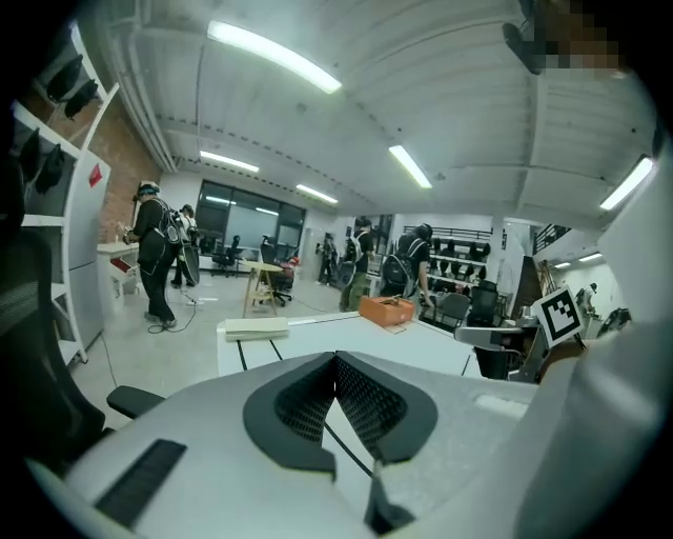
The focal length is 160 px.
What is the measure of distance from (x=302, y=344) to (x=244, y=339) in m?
0.147

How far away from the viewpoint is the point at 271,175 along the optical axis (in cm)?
368.3

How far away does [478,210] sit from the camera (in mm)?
2691

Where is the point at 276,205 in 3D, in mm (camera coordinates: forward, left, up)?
(4800, 1949, 2148)

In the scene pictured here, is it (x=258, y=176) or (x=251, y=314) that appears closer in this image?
(x=251, y=314)

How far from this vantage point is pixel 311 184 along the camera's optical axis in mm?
3965

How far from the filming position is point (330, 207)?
18.872ft

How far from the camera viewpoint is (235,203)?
4004 mm

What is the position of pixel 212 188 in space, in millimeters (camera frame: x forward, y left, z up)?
(3522, 3459, 2328)

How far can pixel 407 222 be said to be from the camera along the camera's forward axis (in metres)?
4.882

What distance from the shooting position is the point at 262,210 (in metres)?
4.567

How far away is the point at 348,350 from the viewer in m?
0.405

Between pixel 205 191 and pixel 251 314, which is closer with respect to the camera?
pixel 251 314

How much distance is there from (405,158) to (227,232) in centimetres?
466.8

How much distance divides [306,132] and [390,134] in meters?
1.291

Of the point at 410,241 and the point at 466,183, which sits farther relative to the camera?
the point at 466,183

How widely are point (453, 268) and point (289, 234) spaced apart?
4830 mm

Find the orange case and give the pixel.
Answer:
(386, 311)
